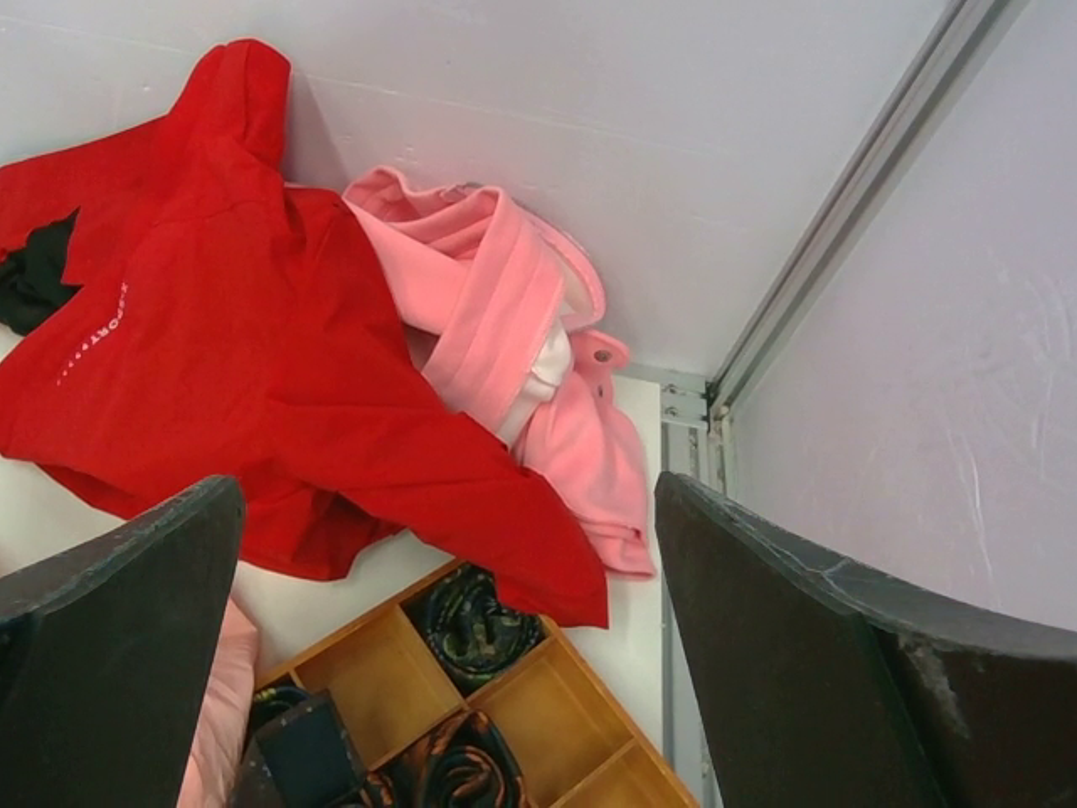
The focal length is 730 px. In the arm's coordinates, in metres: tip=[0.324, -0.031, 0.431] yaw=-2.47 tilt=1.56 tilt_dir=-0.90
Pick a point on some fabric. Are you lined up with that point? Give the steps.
Fabric: pixel (217, 362)
Spot straight below the gripper: below the picture
Error right in the picture ≈ -0.134 m
Error up in the picture ≈ 0.252 m
Picture right, in the arm's axes = (cos(yaw), sin(yaw)) = (cos(-2.47), sin(-2.47)) = (-0.783, -0.622)
Picture up, in the arm's axes = (-sin(yaw), cos(yaw)) = (0.622, -0.783)
Move = error right · picture right + error up · picture up = -0.134 · (-0.783, -0.622) + 0.252 · (0.622, -0.783) = (0.262, -0.114) m
Goal = tip + move = (0.324, -0.031) + (0.262, -0.114) = (0.586, -0.145) m
Distance to move = √(0.262² + (-0.114)²) = 0.286 m
Lined up (within 0.02 m)? 0.286 ≥ 0.02, so no
